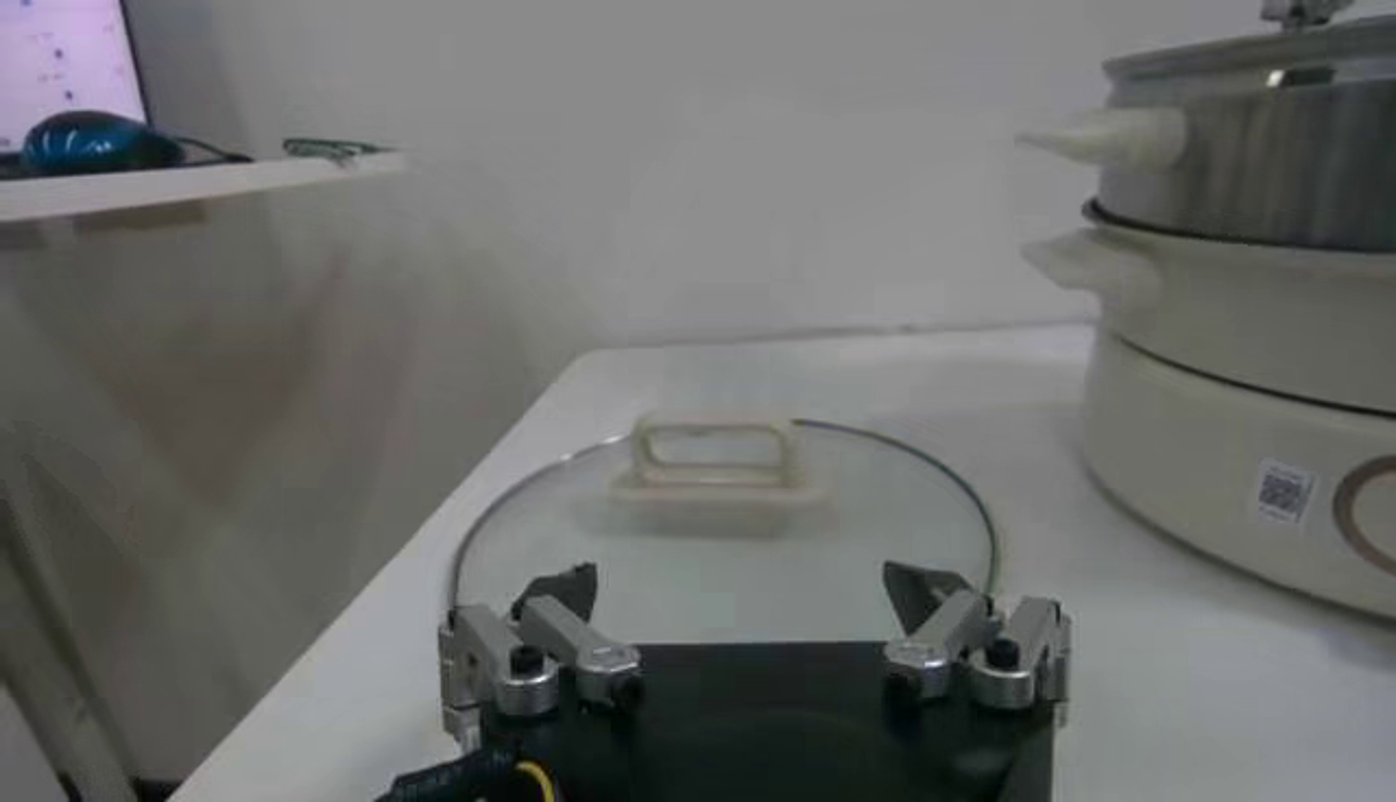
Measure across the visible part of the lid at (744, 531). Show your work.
Physical size ≈ 29.1 cm
Endpoints: (467, 531), (993, 531)
Size in the image = 993 - 467 = 526 px
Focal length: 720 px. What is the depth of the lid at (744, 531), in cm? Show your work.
Distance = focal length × physical size / size in the image = 720 × 29.1 / 526 = 39.8 cm
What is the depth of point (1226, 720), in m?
0.251
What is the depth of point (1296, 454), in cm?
27.2
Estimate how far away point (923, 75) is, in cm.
61.9
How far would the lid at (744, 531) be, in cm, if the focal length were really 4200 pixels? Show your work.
Distance = focal length × physical size / size in the image = 4200 × 29.1 / 526 = 232.4 cm
